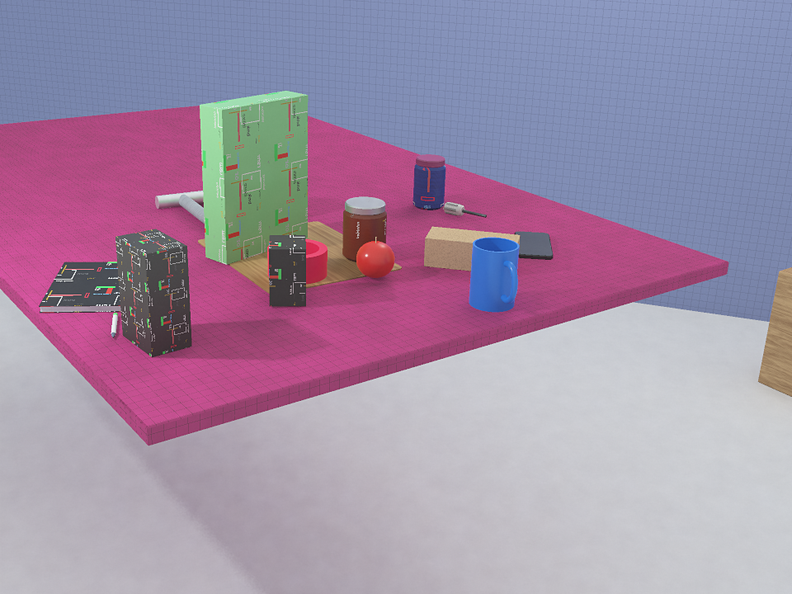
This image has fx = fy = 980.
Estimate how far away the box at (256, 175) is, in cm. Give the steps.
True span ≈ 28.5 cm
Edges: (253, 96), (259, 253)
Span in pixels = √((259 − 253)² + (253 − 96)²) = 157 px
Distance from the camera = focal length × true span ÷ span in pixels = 980 × 28.5 ÷ 157 = 177.9 cm
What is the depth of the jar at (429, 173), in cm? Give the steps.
True span ≈ 11.8 cm
Edges: (428, 210), (430, 154)
Span in pixels = √((430 − 428)² + (210 − 154)²) = 56 px
Distance from the camera = focal length × true span ÷ span in pixels = 980 × 11.8 ÷ 56 = 206.5 cm
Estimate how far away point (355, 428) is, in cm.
299.4
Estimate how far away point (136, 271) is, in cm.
137.5
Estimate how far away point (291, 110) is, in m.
1.780
